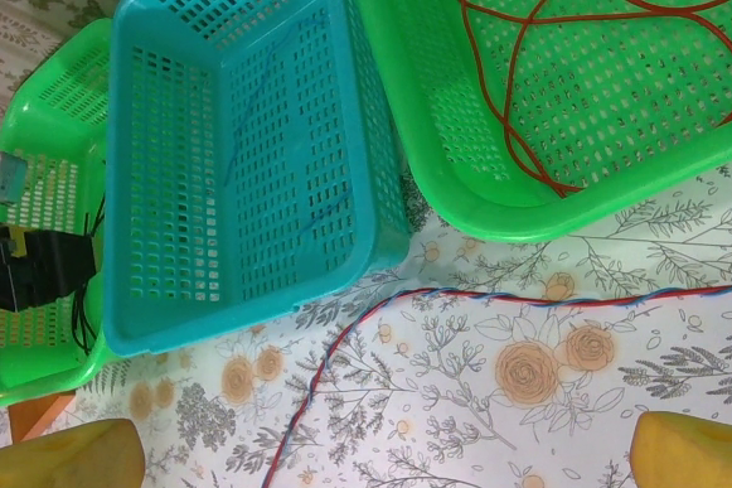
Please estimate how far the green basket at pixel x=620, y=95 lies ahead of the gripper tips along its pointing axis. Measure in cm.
About 24.4 cm.
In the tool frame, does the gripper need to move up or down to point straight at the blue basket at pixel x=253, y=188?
Down.
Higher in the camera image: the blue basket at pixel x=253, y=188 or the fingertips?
The blue basket at pixel x=253, y=188.
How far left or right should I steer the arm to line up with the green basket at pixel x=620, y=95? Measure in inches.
5.8 in to the right.
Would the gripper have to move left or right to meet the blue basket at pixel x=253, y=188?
Left.
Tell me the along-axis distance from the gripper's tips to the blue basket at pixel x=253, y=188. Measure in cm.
About 38.1 cm.
